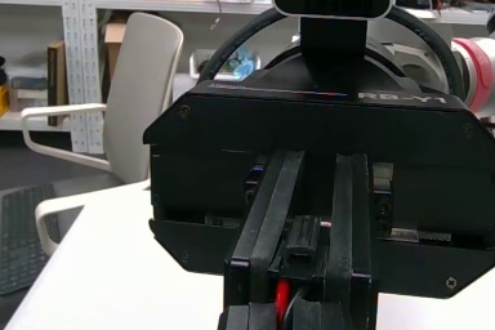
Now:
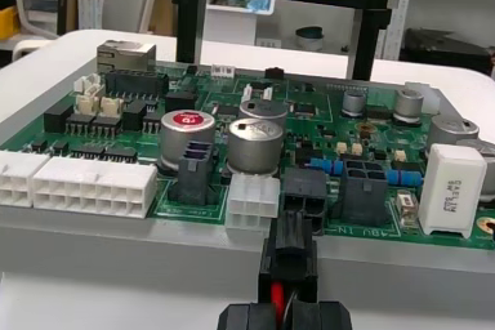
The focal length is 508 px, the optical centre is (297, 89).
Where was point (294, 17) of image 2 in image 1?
hidden
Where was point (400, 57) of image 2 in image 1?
hidden
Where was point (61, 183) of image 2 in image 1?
out of view
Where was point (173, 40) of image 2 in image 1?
hidden
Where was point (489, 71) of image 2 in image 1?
hidden
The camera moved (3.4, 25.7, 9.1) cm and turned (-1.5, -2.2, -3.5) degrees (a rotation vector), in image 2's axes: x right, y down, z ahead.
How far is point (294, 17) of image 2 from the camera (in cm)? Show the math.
In image 1: hidden, so can't triangulate
Depth ~ 325.4 cm
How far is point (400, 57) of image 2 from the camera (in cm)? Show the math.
In image 1: hidden, so can't triangulate
Depth ~ 307.4 cm
